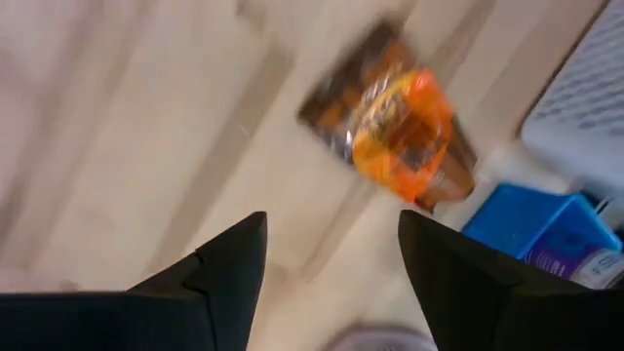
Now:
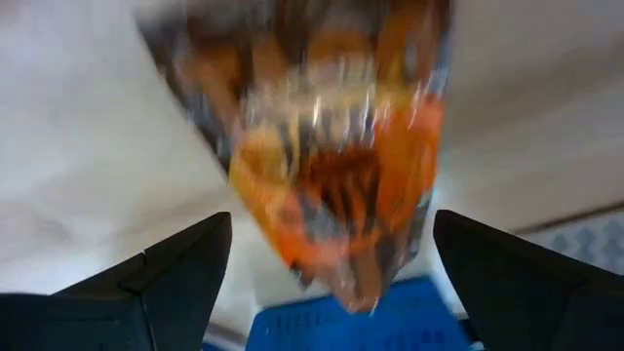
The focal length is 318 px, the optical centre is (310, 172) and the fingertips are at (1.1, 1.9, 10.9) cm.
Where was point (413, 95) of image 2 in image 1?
[414, 73]
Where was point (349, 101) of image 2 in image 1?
[389, 94]
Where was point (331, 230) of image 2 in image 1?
[426, 158]
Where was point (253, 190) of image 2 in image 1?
[372, 169]
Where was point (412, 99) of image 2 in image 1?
[417, 75]
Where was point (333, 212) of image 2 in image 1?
[417, 147]
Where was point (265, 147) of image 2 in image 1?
[364, 139]
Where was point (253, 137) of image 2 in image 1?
[357, 138]
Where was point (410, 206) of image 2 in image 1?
[448, 123]
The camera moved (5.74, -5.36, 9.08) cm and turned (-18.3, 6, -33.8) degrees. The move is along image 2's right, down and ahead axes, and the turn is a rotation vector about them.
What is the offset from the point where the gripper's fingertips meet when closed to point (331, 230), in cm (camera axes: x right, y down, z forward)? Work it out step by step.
Match in image 1: (426, 158)
Lens distortion: small
With the camera's turn undone = (426, 158) rotated by (18.3, -6, 33.8) degrees = (412, 119)
Shift in y = 119 − 230 = -111 px
Pixels from centre = 119 − 172 = -53 px
Depth = (focal length × move down − pixels from centre × move ahead) ÷ shift = (318 × (-5.36) − (-53) × 9.08) ÷ (-111) = (-1704.48 − (-481.24)) ÷ (-111) = -1223.24 ÷ (-111) = 11.0 cm
Right of the camera = (x − centre x) × depth ÷ focal length = (331 − 310) × 11.0 ÷ 318 = 0.7 cm
Down from the camera = (y − centre y) × depth ÷ focal length = (230 − 172) × 11.0 ÷ 318 = 2.0 cm
From the fingertips = (right, down, depth) − fingertips = (0.7, 2.0, 11.0) − (1.1, 1.9, 10.9) = (-0.4, 0.1, 0.1) cm
Would the fingertips close on that exact spot? yes
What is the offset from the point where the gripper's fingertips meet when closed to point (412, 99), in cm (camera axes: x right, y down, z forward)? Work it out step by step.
Match in image 1: (417, 75)
Lens distortion: small
With the camera's turn undone = (417, 75) rotated by (18.3, -6, 33.8) degrees = (462, 40)
Shift in y = 40 − 99 = -59 px
Pixels from centre = 40 − 172 = -132 px
Depth = (focal length × move down − pixels from centre × move ahead) ÷ shift = (318 × (-5.36) − (-132) × 9.08) ÷ (-59) = (-1704.48 − (-1198.56)) ÷ (-59) = -505.92 ÷ (-59) = 8.6 cm
Right of the camera = (x − centre x) × depth ÷ focal length = (412 − 310) × 8.6 ÷ 318 = 2.8 cm
Down from the camera = (y − centre y) × depth ÷ focal length = (99 − 172) × 8.6 ÷ 318 = -2.0 cm
From the fingertips = (right, down, depth) − fingertips = (2.8, -2.0, 8.6) − (1.1, 1.9, 10.9) = (1.7, -3.9, -2.3) cm
Would the fingertips close on that exact spot? no
